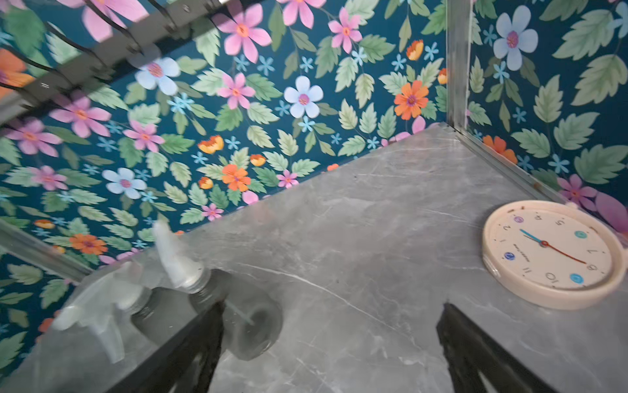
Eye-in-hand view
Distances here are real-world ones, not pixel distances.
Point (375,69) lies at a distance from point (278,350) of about 0.515 m.
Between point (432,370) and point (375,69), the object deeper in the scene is point (375,69).
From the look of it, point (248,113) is 0.493 m from the camera.
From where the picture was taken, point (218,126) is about 0.505 m away.
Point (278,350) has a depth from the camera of 0.327 m.
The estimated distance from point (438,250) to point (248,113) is 0.451 m.
